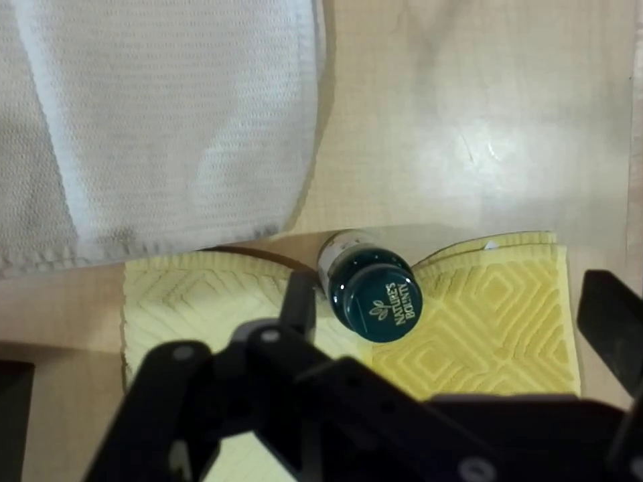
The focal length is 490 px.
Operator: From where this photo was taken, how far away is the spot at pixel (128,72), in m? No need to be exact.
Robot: 0.31
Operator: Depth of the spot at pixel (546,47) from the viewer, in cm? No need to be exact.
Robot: 34
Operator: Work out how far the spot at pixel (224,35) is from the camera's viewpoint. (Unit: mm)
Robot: 309
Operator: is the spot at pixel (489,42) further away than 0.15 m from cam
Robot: Yes.
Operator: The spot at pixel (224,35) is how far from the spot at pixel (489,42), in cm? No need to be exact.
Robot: 18
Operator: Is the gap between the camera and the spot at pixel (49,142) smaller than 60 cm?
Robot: Yes.
